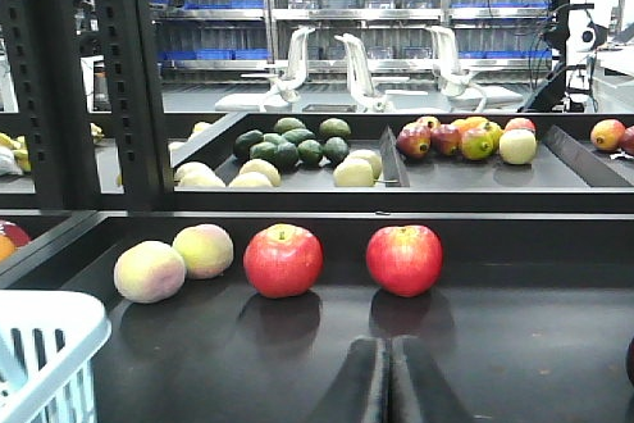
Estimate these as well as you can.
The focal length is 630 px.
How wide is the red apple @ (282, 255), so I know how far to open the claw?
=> 9.7cm.
